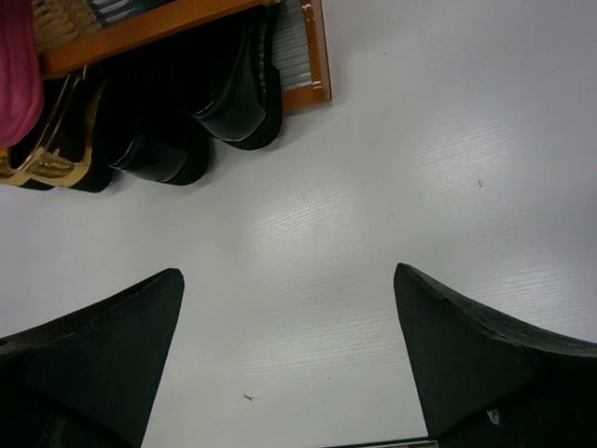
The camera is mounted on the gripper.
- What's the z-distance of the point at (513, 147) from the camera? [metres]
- ~0.355 m
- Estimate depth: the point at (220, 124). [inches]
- ~13.5 in
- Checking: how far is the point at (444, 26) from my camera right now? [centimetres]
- ~36.9 cm
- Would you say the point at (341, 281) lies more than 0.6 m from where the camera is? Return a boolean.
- false
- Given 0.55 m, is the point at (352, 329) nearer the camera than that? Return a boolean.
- true
